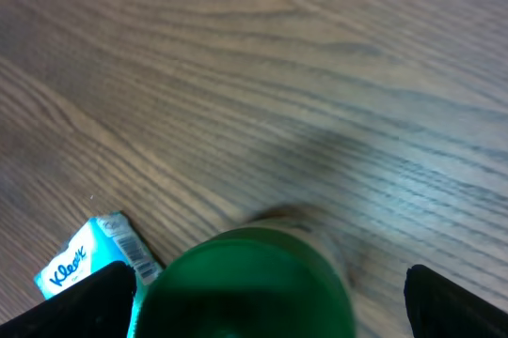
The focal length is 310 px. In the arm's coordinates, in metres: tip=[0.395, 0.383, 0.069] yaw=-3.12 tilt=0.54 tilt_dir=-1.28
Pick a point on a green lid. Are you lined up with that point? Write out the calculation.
Green lid: pixel (252, 285)
Where the gripper would land: (275, 279)
Gap right in the picture ≈ -0.005 m
Gap up in the picture ≈ 0.001 m
Picture right, in the arm's axes = (cos(yaw), sin(yaw)) = (cos(-3.12), sin(-3.12)) = (-1.000, -0.022)
Picture up, in the arm's axes = (-sin(yaw), cos(yaw)) = (0.022, -1.000)
Move = gap right × picture right + gap up × picture up = -0.005 × (-1.000, -0.022) + 0.001 × (0.022, -1.000) = (0.005, -0.001) m
Goal = tip + move = (0.395, 0.383) + (0.005, -0.001) = (0.400, 0.382) m
Length of the move = √(0.005² + (-0.001)²) = 0.005 m
Lined up (within 0.02 m)? 0.005 < 0.02, so yes
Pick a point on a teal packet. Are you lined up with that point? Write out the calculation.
Teal packet: pixel (105, 242)
Where the gripper would land: (275, 279)
Gap right in the picture ≈ -0.099 m
Gap up in the picture ≈ 0.001 m
Picture right, in the arm's axes = (cos(yaw), sin(yaw)) = (cos(-3.12), sin(-3.12)) = (-1.000, -0.022)
Picture up, in the arm's axes = (-sin(yaw), cos(yaw)) = (0.022, -1.000)
Move = gap right × picture right + gap up × picture up = -0.099 × (-1.000, -0.022) + 0.001 × (0.022, -1.000) = (0.099, 0.001) m
Goal = tip + move = (0.395, 0.383) + (0.099, 0.001) = (0.494, 0.384) m
Length of the move = √(0.099² + 0.001²) = 0.099 m
Lined up (within 0.02 m)? 0.099 ≥ 0.02, so no
